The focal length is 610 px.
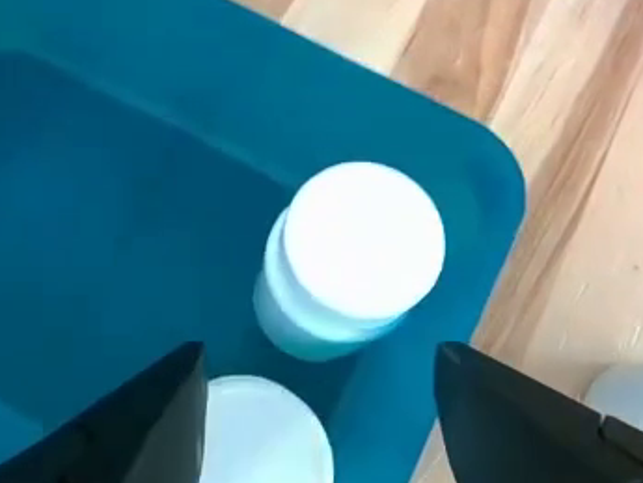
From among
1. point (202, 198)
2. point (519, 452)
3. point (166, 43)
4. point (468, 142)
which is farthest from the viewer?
point (202, 198)

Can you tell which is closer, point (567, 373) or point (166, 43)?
point (166, 43)

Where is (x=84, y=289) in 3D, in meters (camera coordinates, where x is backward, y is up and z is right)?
(-0.189, -0.016, -0.076)

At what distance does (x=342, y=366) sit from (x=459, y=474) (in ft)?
0.319

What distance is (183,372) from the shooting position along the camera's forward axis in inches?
3.50

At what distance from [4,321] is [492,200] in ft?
0.488

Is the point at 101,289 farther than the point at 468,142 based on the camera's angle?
Yes

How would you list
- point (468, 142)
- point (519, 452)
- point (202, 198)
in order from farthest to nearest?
point (202, 198), point (468, 142), point (519, 452)

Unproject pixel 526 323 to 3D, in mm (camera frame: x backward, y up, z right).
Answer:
(-211, -28, 69)

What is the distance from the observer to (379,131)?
0.553 ft

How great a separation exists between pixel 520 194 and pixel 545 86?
0.365 feet

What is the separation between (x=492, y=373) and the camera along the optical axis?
8.9 cm

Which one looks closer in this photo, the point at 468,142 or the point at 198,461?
the point at 198,461

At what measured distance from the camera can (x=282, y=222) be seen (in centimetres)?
14.1

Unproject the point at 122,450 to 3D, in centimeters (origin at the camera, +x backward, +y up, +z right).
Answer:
(-6.5, -2.3, -2.2)

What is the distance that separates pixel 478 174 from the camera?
15.4 centimetres

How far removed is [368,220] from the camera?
134 millimetres

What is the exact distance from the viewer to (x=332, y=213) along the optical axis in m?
0.134

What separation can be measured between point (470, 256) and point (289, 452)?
0.208 feet

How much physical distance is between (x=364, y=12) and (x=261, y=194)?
8.6cm

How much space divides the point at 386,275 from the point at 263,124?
0.083 m

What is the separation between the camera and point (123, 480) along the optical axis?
6.1 cm

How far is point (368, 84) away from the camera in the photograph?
0.156 meters
